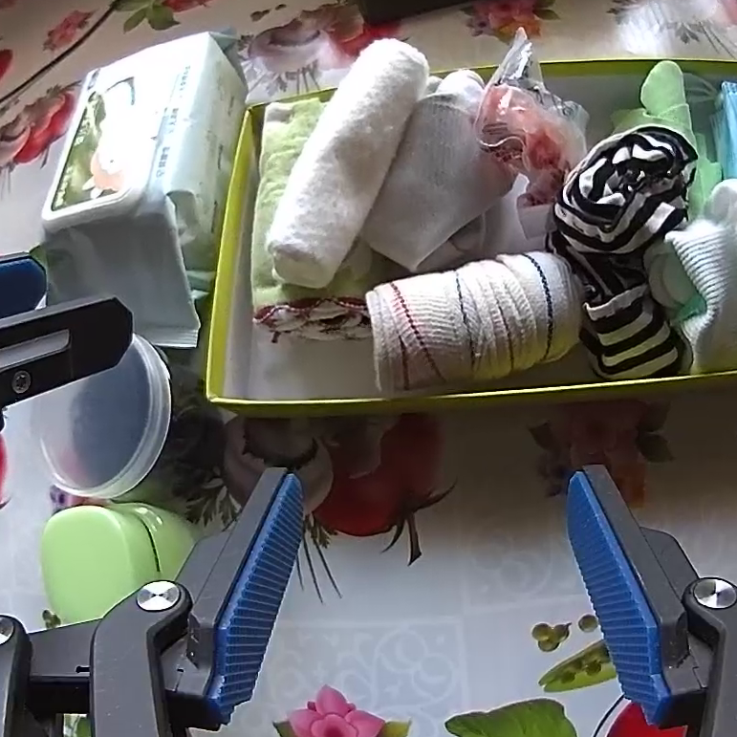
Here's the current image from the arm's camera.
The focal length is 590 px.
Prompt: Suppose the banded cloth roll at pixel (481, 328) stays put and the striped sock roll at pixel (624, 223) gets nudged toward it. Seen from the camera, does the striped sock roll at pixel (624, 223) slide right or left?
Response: Left

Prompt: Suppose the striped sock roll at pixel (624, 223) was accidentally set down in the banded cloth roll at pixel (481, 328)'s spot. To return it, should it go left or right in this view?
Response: Right

